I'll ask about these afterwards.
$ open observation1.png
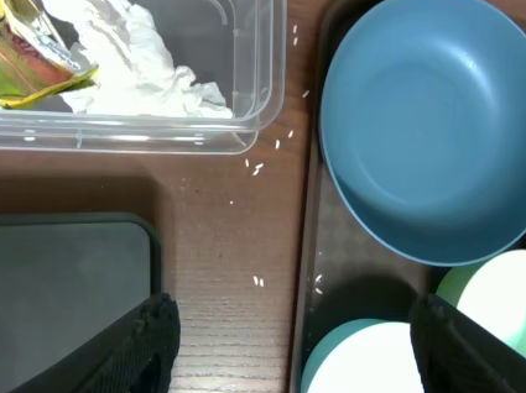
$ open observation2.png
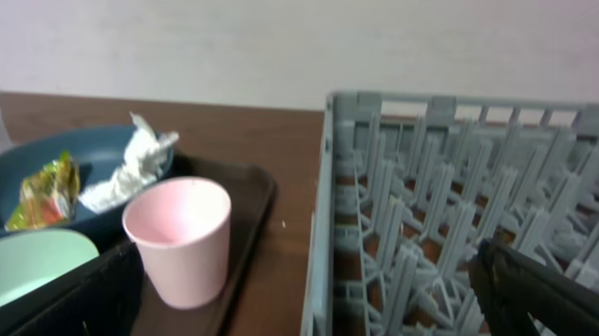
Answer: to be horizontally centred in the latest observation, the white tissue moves right.
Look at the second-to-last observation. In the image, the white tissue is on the left.
